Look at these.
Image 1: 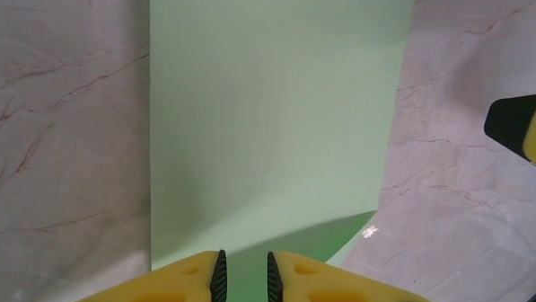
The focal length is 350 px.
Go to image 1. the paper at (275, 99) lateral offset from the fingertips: 9 mm to the right
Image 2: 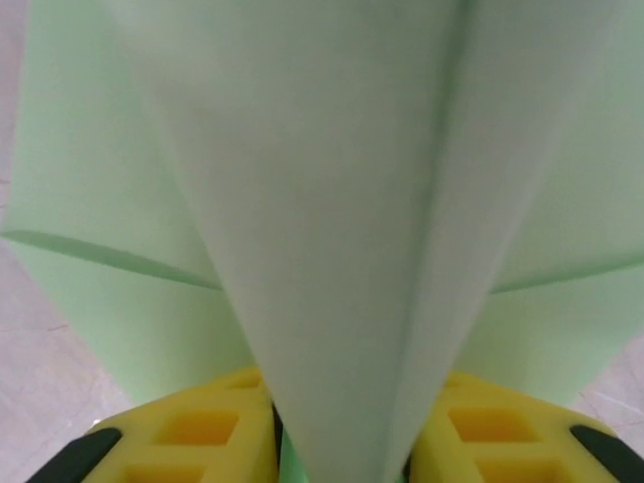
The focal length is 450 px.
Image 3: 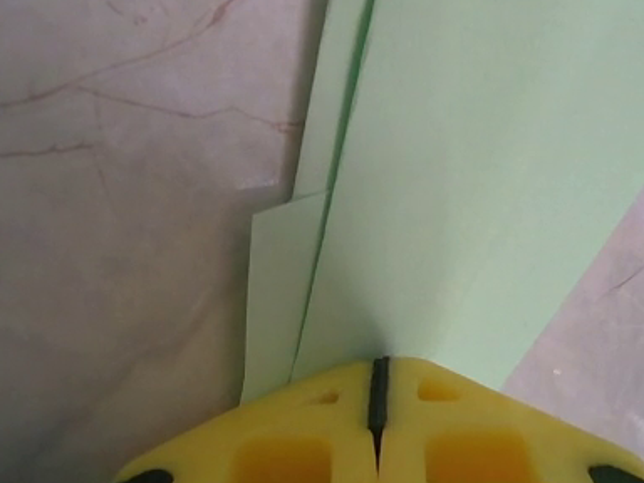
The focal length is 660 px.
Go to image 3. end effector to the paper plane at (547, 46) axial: 25 mm
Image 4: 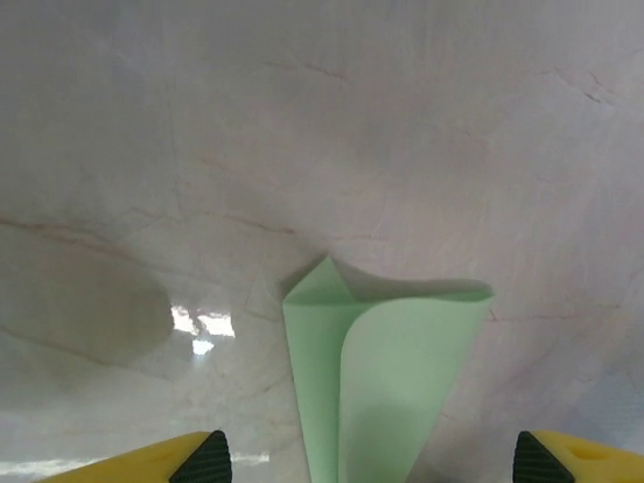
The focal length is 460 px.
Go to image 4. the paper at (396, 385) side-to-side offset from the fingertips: 10 mm to the right
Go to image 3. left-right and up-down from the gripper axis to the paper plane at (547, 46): 25 mm to the right, 43 mm up
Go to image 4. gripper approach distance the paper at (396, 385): 56 mm
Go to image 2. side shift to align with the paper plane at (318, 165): 4 mm to the left
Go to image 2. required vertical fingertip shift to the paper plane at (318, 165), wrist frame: 52 mm up
